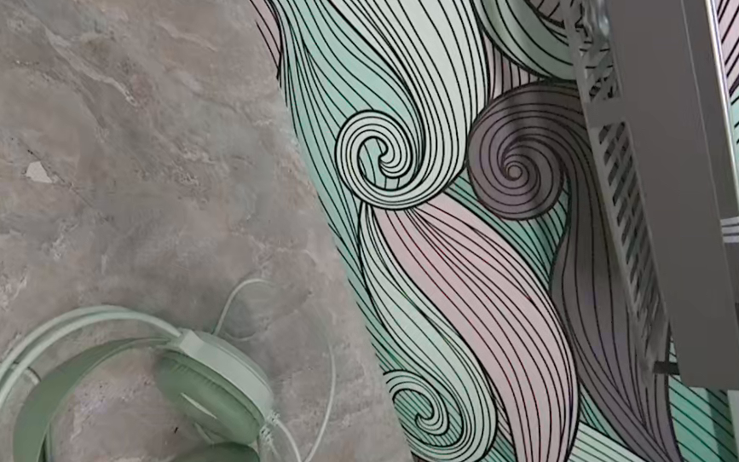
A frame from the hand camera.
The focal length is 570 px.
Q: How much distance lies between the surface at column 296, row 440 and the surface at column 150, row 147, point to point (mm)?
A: 336 millimetres
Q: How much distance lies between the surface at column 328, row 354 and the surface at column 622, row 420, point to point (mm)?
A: 316 millimetres
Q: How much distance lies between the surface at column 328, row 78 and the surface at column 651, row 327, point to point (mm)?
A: 389 millimetres
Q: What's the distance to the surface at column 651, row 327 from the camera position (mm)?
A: 457 millimetres
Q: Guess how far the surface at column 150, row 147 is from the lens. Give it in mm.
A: 499 millimetres
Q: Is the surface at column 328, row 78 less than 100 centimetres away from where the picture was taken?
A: Yes
